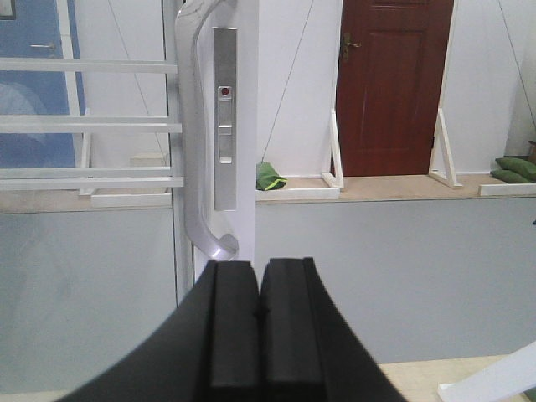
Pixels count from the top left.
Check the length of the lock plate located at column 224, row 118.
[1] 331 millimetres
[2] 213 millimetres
2
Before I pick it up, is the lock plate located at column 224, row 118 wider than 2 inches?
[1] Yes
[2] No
2
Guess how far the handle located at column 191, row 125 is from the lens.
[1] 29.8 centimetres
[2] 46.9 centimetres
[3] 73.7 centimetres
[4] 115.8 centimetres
2
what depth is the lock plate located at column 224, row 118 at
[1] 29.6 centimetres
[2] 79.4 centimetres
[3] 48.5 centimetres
3
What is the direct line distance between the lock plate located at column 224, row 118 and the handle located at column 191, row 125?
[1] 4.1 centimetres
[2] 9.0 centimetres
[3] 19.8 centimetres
1
